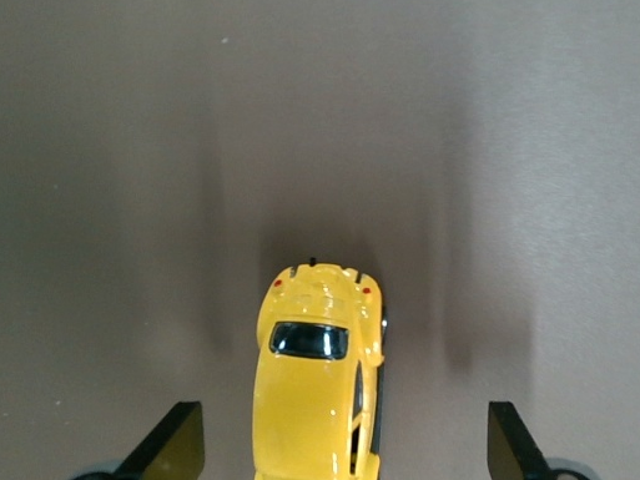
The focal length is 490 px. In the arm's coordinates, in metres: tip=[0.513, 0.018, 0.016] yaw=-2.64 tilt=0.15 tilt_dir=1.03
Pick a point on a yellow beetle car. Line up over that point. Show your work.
Yellow beetle car: at (321, 326)
Going straight down, the gripper lands at: (346, 411)
Error right in the image ≈ -0.007 m
Error up in the image ≈ 0.031 m
Image right, in the arm's axes = (cos(yaw), sin(yaw)) = (cos(-2.64), sin(-2.64)) = (-0.877, -0.481)
Image up, in the arm's axes = (-sin(yaw), cos(yaw)) = (0.481, -0.877)
Move = error right × image right + error up × image up = -0.007 × (-0.877, -0.481) + 0.031 × (0.481, -0.877) = (0.021, -0.024) m
New position = tip + move = (0.513, 0.018) + (0.021, -0.024) = (0.534, -0.006) m
Distance to move = √(0.021² + (-0.024)²) = 0.032 m
Lined up before moving (within 0.02 m)? 0.032 ≥ 0.02, so no
